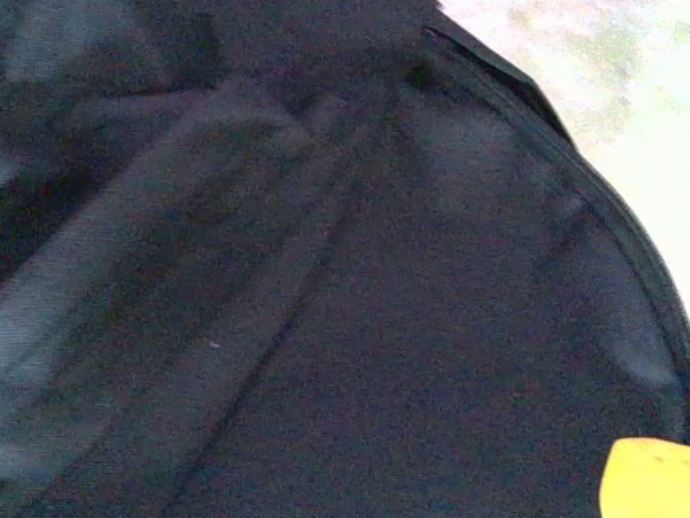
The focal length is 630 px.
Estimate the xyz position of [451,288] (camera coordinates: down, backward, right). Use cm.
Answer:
(1.1, -24.8, 4.0)

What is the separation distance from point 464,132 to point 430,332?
85mm

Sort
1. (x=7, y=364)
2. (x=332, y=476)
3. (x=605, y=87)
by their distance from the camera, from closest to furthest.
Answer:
(x=7, y=364), (x=332, y=476), (x=605, y=87)

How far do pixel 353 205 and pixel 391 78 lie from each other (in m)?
0.058

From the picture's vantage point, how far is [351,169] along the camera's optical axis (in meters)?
0.260

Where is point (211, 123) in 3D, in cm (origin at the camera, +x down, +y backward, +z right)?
(-4.7, -21.1, -4.6)

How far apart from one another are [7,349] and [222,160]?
0.309ft

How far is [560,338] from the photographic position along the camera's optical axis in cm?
24.1

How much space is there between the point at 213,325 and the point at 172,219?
4.2cm

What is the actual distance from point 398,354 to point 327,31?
13.9 centimetres

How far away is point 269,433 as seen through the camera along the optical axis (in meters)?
0.224

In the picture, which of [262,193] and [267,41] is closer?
[262,193]

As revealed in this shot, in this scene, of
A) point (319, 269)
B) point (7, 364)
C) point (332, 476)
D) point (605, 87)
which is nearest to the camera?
point (7, 364)

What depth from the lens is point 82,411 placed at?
0.673ft

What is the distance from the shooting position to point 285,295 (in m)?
0.239

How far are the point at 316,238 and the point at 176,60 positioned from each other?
3.71 inches

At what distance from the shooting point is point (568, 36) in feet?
1.229

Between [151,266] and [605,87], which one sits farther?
[605,87]

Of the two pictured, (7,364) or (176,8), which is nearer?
(7,364)

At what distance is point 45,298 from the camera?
0.191 m

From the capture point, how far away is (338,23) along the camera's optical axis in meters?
0.268

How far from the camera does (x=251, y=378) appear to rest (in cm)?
23.0

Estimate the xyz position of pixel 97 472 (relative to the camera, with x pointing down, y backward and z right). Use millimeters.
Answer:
(72, -208, -84)
